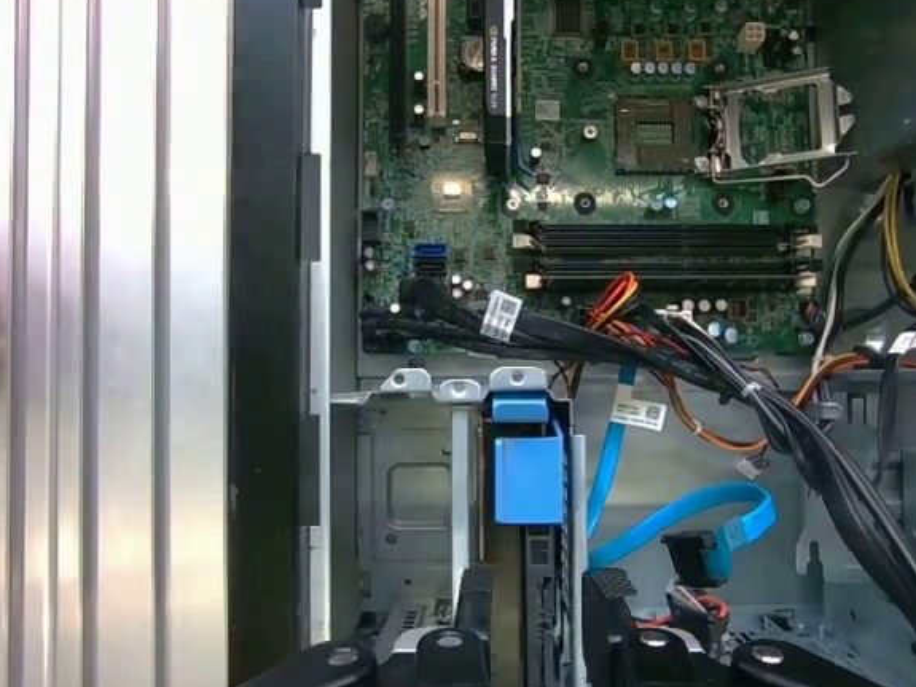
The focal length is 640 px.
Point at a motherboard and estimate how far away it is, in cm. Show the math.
Location: (555, 149)
Endpoints: (362, 159), (787, 159)
Span in the image = 787 - 362 = 425 px
Physical span ≈ 22.2 cm
Depth = focal length × physical span / span in the image = 640 × 22.2 / 425 = 33.4 cm
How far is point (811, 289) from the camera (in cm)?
34.0
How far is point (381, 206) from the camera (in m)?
0.337
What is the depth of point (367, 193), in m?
0.337
